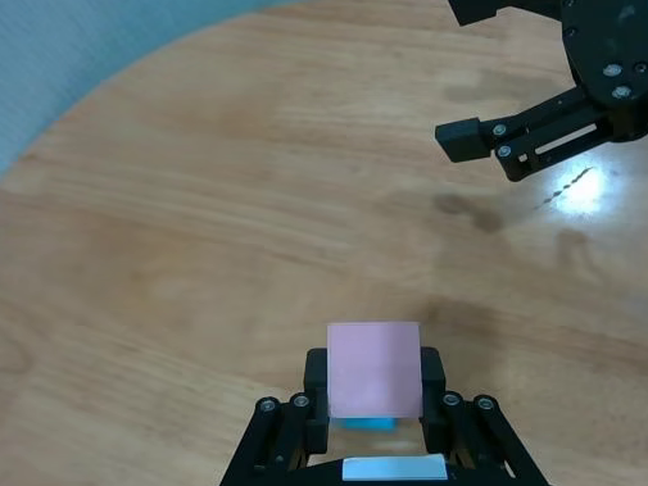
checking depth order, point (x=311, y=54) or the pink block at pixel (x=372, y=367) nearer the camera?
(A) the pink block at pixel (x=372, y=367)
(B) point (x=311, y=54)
A
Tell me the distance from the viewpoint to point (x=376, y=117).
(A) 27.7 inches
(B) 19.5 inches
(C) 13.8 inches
C
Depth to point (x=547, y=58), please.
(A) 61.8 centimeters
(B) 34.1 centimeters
B
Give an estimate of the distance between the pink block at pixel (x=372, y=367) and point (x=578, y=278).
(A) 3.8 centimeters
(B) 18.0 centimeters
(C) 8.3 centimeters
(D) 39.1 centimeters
B
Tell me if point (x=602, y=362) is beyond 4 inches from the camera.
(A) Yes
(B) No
A
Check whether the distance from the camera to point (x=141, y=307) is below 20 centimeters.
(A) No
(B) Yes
A
